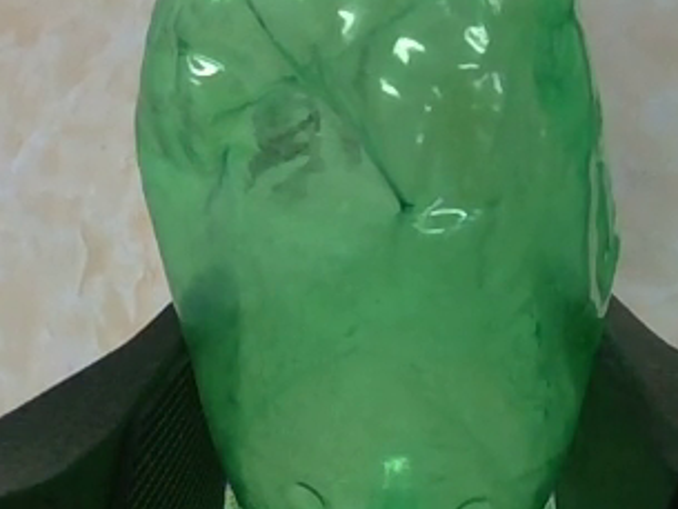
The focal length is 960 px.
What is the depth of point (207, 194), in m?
0.099
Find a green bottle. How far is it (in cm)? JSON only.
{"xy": [365, 123], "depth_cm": 9.1}
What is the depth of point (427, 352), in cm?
9.8
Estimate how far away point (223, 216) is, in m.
0.098
